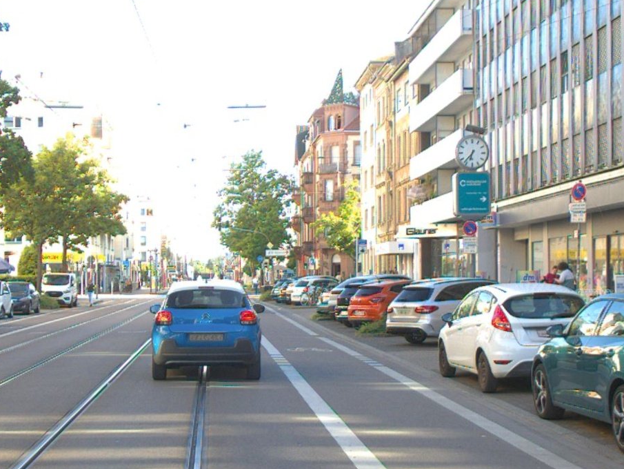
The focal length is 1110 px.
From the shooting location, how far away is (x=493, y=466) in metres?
9.16

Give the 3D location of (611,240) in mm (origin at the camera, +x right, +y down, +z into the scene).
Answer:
(10000, 181, 37982)

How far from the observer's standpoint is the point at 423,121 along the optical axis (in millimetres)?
63856

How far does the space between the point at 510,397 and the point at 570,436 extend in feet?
11.0

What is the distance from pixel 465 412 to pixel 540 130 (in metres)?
31.7

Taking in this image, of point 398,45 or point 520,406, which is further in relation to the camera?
point 398,45

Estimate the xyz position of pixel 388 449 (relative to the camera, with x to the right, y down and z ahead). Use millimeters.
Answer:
(696, 1861, 10130)

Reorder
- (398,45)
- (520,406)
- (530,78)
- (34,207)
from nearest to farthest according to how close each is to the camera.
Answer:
(520,406), (530,78), (34,207), (398,45)

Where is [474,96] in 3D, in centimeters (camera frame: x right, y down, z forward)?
(773, -624, 5391)

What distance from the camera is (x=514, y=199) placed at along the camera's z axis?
4693cm

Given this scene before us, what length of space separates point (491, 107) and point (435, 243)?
58.8 feet

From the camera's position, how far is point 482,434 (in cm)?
1125

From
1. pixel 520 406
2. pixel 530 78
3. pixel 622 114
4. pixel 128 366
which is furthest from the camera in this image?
pixel 530 78

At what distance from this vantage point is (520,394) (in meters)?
14.8

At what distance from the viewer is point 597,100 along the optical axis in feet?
122

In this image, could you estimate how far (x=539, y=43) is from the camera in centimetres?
4354

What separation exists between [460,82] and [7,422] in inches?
1765

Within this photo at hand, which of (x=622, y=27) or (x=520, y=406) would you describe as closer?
(x=520, y=406)

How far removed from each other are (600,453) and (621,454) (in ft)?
0.59

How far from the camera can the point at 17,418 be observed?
11913mm

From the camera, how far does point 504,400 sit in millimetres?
14265

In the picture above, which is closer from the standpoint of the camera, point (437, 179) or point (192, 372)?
point (192, 372)

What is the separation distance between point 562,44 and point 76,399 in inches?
1208
